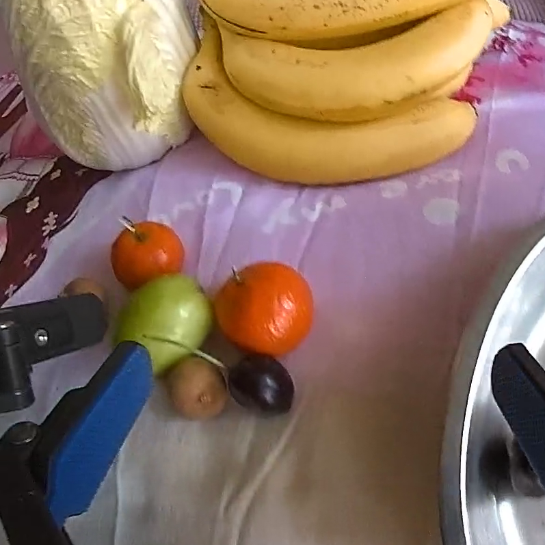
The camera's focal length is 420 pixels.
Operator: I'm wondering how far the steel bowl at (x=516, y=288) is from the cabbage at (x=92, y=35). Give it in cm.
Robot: 21.5 cm.
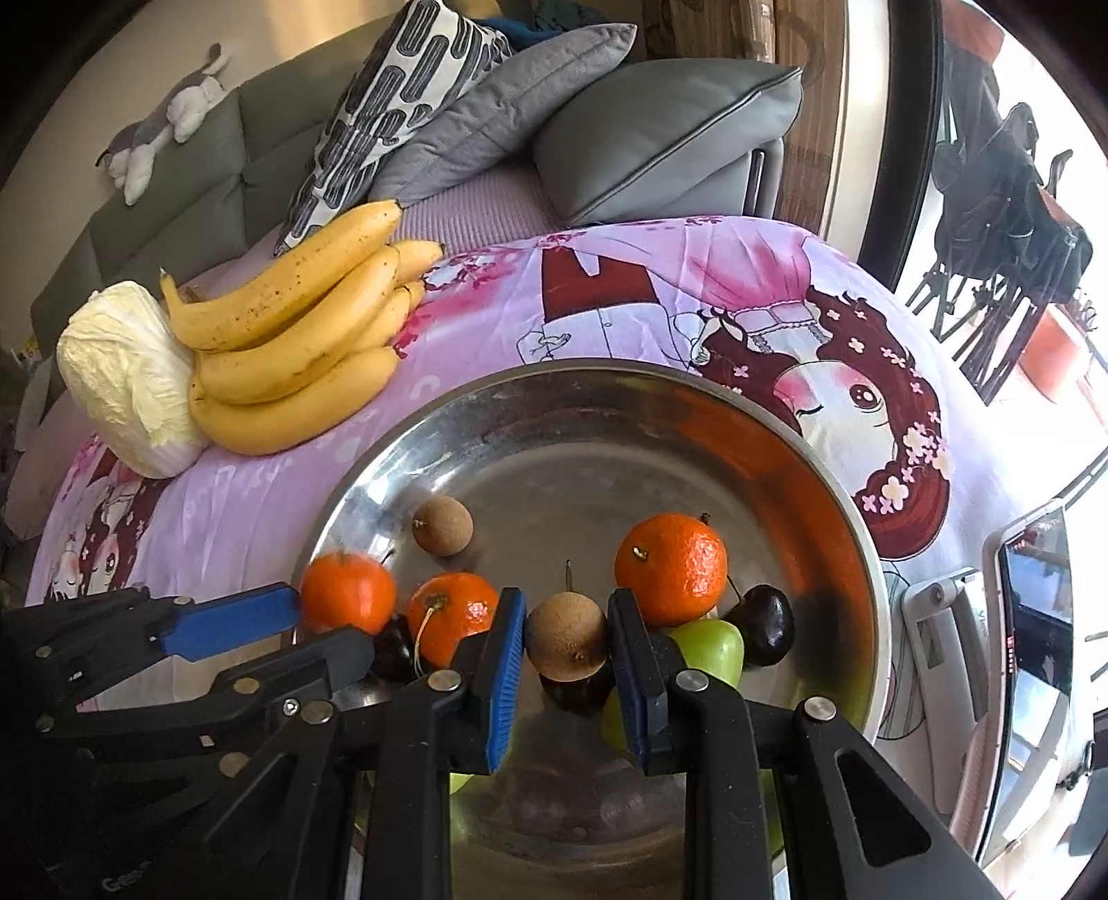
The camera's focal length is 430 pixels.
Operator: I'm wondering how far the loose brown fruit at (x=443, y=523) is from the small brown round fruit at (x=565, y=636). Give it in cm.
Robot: 8.5 cm.
